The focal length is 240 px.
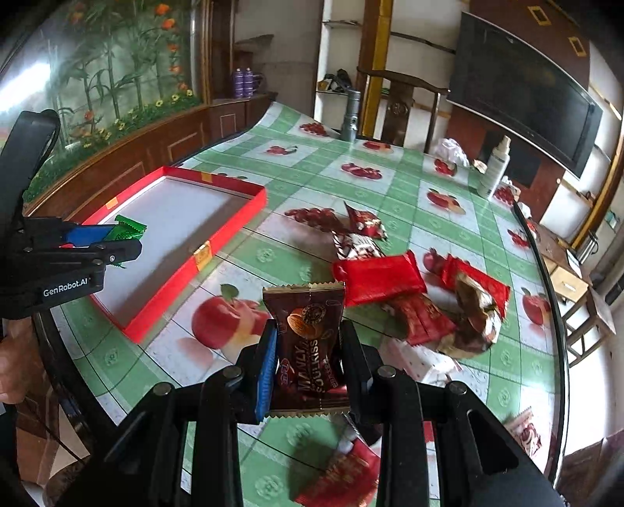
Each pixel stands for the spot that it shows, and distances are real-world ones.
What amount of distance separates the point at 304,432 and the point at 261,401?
12.2 cm

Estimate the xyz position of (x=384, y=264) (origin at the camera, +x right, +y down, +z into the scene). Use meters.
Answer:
(0.086, 0.000, 0.264)

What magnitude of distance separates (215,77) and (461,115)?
5.403 feet

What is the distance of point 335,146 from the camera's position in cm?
56.2

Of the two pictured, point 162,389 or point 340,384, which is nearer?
point 162,389

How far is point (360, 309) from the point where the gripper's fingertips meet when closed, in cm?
12.2

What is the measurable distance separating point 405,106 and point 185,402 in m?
1.273

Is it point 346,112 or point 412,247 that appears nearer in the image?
point 412,247

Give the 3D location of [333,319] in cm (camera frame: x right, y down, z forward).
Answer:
(1.1, 2.6, 11.0)

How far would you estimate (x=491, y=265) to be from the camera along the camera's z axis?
30.1 cm

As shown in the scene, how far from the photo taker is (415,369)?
0.177 meters

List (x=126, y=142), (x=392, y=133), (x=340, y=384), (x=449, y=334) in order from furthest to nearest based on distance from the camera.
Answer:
(x=392, y=133) > (x=126, y=142) > (x=449, y=334) > (x=340, y=384)

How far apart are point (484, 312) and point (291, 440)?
210 millimetres

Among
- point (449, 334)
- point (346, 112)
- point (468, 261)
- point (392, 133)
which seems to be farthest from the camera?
point (392, 133)

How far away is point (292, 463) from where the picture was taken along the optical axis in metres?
0.137

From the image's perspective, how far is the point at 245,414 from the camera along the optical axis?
0.064 metres

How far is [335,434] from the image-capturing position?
15.5cm

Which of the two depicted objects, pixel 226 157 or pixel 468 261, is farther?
pixel 226 157

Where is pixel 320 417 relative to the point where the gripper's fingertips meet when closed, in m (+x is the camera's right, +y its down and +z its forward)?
(0.008, 0.086, 0.036)

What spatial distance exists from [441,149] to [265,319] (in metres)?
1.497

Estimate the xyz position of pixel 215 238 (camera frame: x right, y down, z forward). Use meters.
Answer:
(-0.104, -0.029, 0.255)

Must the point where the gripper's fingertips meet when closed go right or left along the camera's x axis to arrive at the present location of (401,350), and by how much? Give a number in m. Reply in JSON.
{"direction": "right", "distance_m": 0.082}

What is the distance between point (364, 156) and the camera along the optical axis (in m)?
0.533

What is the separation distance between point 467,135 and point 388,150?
1151mm

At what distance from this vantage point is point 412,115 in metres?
1.258

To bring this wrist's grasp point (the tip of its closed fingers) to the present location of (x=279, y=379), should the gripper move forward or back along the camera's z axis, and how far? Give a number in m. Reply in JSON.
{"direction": "back", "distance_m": 0.032}

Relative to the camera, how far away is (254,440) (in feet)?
0.484
